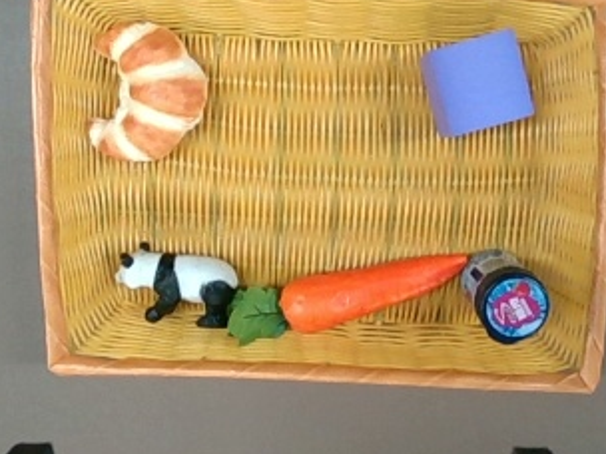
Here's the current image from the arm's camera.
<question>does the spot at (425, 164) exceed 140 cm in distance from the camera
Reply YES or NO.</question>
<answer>NO</answer>
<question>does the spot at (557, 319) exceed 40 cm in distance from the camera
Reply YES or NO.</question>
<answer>YES</answer>
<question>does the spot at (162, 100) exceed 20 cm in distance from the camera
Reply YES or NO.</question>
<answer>YES</answer>
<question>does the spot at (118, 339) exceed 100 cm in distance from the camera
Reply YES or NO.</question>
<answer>NO</answer>
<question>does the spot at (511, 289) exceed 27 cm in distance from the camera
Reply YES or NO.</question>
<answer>YES</answer>
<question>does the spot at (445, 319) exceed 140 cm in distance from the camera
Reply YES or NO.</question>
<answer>NO</answer>
